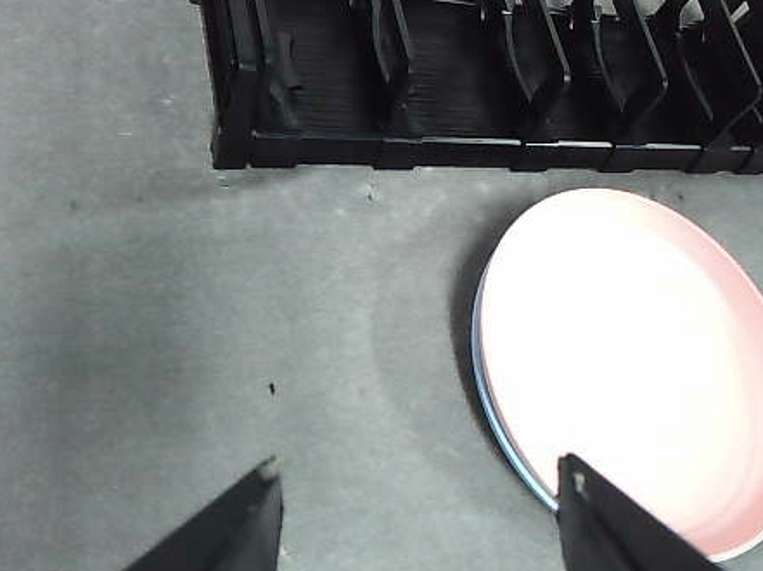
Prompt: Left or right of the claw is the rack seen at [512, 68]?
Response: Right.

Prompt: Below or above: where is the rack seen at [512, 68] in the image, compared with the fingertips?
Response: Above.

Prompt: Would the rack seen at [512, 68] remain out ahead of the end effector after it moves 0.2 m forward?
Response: Yes.

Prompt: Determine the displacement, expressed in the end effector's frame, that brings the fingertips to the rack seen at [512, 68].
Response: 0.053 m to the right, 0.034 m up, 0.370 m forward.

